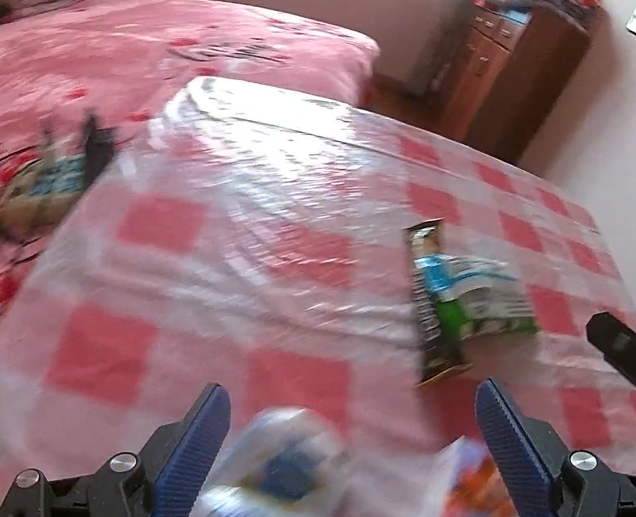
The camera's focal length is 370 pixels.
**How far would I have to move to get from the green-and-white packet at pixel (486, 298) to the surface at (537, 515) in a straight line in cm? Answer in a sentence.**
The 3D distance between the green-and-white packet at pixel (486, 298) and the surface at (537, 515) comes to 19.1 cm.

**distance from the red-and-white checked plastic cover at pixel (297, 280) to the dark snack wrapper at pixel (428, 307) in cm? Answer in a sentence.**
The vector from the red-and-white checked plastic cover at pixel (297, 280) to the dark snack wrapper at pixel (428, 307) has a length of 8.9 cm.

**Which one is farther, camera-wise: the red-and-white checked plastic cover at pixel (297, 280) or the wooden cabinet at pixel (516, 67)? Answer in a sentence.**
Of the red-and-white checked plastic cover at pixel (297, 280) and the wooden cabinet at pixel (516, 67), the more remote from the camera is the wooden cabinet.

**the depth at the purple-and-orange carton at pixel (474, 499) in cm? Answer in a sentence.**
Seen from the camera, the purple-and-orange carton at pixel (474, 499) lies at a depth of 14.1 cm.

